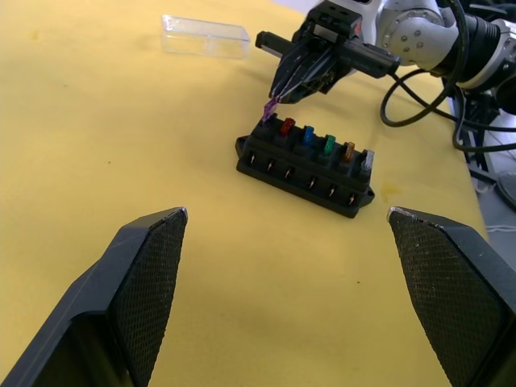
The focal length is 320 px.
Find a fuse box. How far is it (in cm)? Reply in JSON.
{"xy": [305, 163], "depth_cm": 22.5}
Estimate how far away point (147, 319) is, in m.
0.071
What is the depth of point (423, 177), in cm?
29.1
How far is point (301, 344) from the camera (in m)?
0.167
